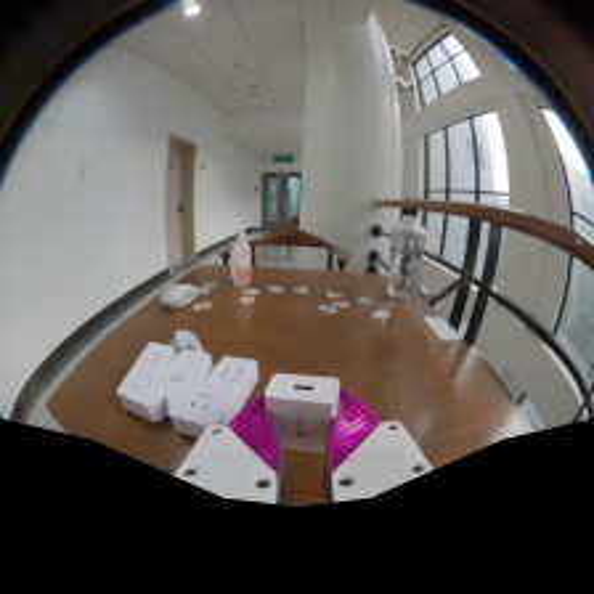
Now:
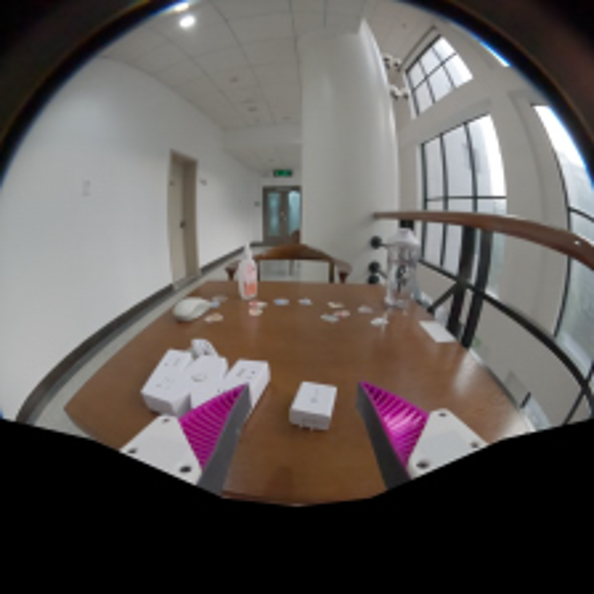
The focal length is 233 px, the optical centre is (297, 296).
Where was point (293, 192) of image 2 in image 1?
[293, 178]
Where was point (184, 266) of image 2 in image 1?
[181, 250]
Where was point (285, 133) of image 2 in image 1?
[286, 119]
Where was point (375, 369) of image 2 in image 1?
[376, 370]
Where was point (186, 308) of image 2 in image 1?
[174, 296]
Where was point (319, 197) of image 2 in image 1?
[319, 183]
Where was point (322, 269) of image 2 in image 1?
[320, 256]
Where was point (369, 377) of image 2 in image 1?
[370, 379]
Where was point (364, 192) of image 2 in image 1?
[366, 179]
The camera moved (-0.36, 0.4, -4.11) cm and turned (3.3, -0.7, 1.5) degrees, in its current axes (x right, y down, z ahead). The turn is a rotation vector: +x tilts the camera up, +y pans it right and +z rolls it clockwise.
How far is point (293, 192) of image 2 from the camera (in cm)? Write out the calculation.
In image 1: (293, 178)
Lens distortion: too large to triangulate
Depth by eye ≈ 688.6 cm
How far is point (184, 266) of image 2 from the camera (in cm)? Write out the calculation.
In image 1: (181, 250)
Lens distortion: too large to triangulate
Depth by eye ≈ 360.6 cm
